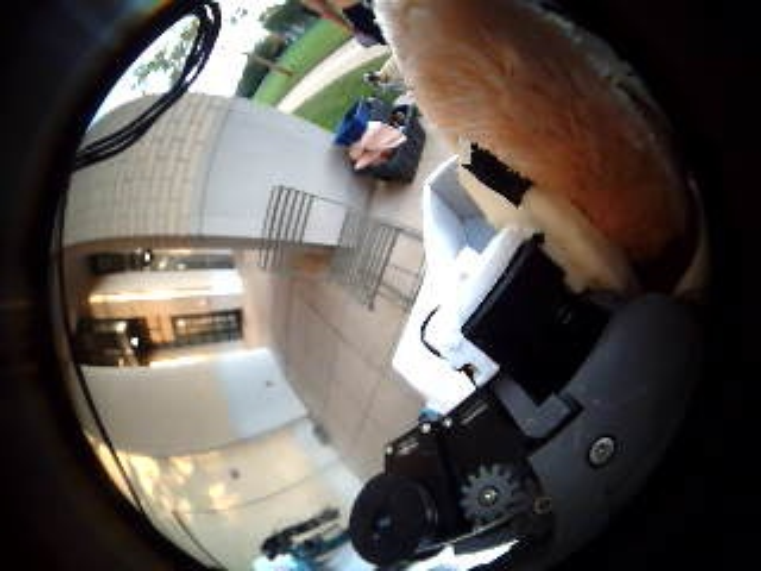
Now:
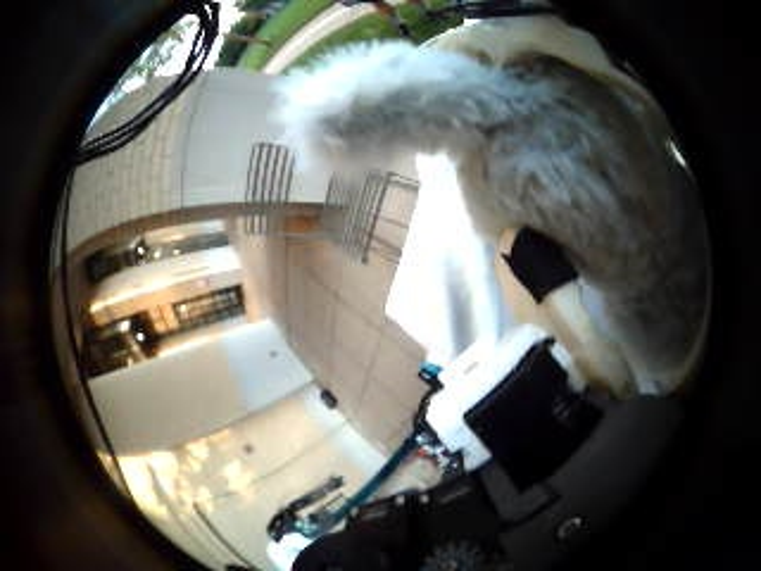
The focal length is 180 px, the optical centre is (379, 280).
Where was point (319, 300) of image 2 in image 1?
[321, 336]
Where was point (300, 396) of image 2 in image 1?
[293, 429]
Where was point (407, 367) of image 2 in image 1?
[407, 410]
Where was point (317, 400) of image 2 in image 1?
[310, 435]
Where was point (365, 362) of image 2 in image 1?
[363, 402]
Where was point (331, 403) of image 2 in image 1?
[325, 439]
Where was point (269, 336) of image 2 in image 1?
[266, 365]
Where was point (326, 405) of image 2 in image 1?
[320, 441]
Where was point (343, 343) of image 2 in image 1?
[342, 381]
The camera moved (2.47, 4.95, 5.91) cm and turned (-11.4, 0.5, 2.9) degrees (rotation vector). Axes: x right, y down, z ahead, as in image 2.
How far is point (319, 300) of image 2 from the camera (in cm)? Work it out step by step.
In image 1: (321, 336)
Lens distortion: small
With the camera's turn undone = (321, 336) rotated by (11.4, -0.5, -2.9) degrees = (324, 301)
Disparity in x = 324 - 319 = 5 px, too small to triangulate
Depth by eye: about 208.5 cm
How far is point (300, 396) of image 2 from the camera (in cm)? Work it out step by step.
In image 1: (293, 429)
Lens distortion: too large to triangulate
Depth by eye: about 261.0 cm
